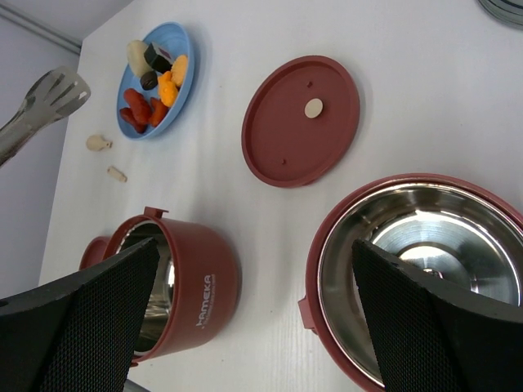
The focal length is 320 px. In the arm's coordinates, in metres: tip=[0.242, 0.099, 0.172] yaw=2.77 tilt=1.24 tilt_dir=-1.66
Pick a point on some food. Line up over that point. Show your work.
Food: pixel (178, 69)
Spot straight below the gripper: (374, 262)
Offset right in the image ~ -0.262 m
Offset up in the image ~ 0.297 m
Image right, in the arm's axes = (cos(yaw), sin(yaw)) = (cos(2.77), sin(2.77)) = (-0.932, 0.363)
Image up, in the arm's axes = (-sin(yaw), cos(yaw)) = (-0.363, -0.932)
Move = offset right * image right + offset up * image up = -0.262 * (-0.932, 0.363) + 0.297 * (-0.363, -0.932) = (0.136, -0.372) m
New position = tip + move = (0.242, 0.099) + (0.136, -0.372) = (0.378, -0.273) m
Length of the move = sqrt(0.136**2 + (-0.372)**2) = 0.396 m
Lined up before the move (within 0.02 m)? 0.396 >= 0.02, so no
